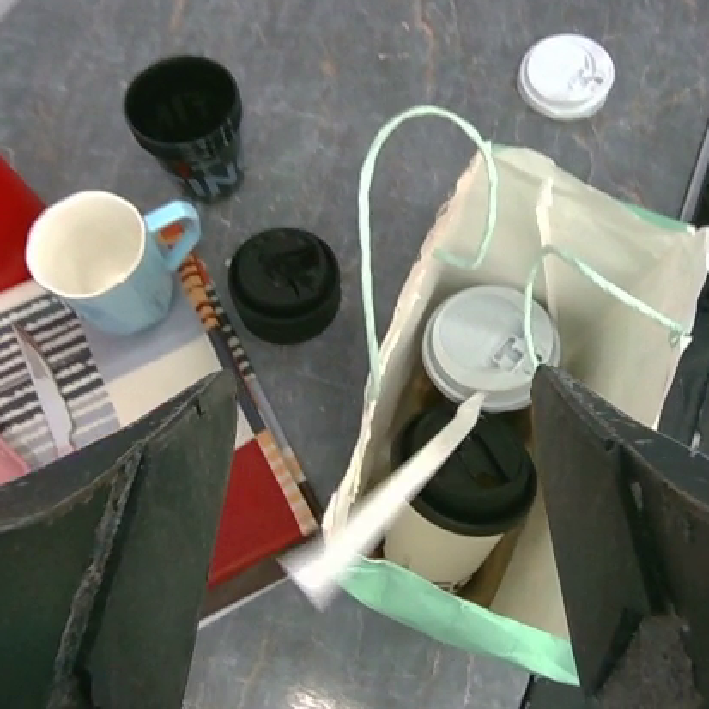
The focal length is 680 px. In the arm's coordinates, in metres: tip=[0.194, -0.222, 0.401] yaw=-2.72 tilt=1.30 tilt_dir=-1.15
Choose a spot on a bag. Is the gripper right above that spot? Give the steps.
Bag: at (565, 237)
Where the gripper would land: (391, 519)
Error right in the picture ≈ 0.092 m
Error up in the picture ≈ 0.127 m
Picture right, in the arm's axes = (cos(yaw), sin(yaw)) = (cos(-2.72), sin(-2.72)) = (-0.912, -0.409)
Picture up, in the arm's axes = (-sin(yaw), cos(yaw)) = (0.409, -0.912)
Move = error right × picture right + error up × picture up = 0.092 × (-0.912, -0.409) + 0.127 × (0.409, -0.912) = (-0.032, -0.153) m
New position = tip + move = (0.194, -0.222) + (-0.032, -0.153) = (0.162, -0.375) m
Length of the move = √((-0.032)² + (-0.153)²) = 0.156 m
Lined up (within 0.02 m)? 0.156 ≥ 0.02, so no
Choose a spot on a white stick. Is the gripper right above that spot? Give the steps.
White stick: at (349, 541)
Where the gripper would land: (391, 519)
Error right in the picture ≈ -0.016 m
Error up in the picture ≈ -0.024 m
Picture right, in the arm's axes = (cos(yaw), sin(yaw)) = (cos(-2.72), sin(-2.72)) = (-0.912, -0.409)
Picture up, in the arm's axes = (-sin(yaw), cos(yaw)) = (0.409, -0.912)
Move = error right × picture right + error up × picture up = -0.016 × (-0.912, -0.409) + (-0.024) × (0.409, -0.912) = (0.005, 0.028) m
New position = tip + move = (0.194, -0.222) + (0.005, 0.028) = (0.199, -0.194) m
Length of the move = √(0.005² + 0.028²) = 0.028 m
Lined up (within 0.02 m)? 0.028 ≥ 0.02, so no
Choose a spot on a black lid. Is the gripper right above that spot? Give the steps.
Black lid: at (284, 272)
Where the gripper would land: (391, 519)
Error right in the picture ≈ -0.084 m
Error up in the picture ≈ 0.192 m
Picture right, in the arm's axes = (cos(yaw), sin(yaw)) = (cos(-2.72), sin(-2.72)) = (-0.912, -0.409)
Picture up, in the arm's axes = (-sin(yaw), cos(yaw)) = (0.409, -0.912)
Move = error right × picture right + error up × picture up = -0.084 × (-0.912, -0.409) + 0.192 × (0.409, -0.912) = (0.155, -0.141) m
New position = tip + move = (0.194, -0.222) + (0.155, -0.141) = (0.349, -0.363) m
Length of the move = √(0.155² + (-0.141)²) = 0.210 m
Lined up (within 0.02 m)? 0.210 ≥ 0.02, so no
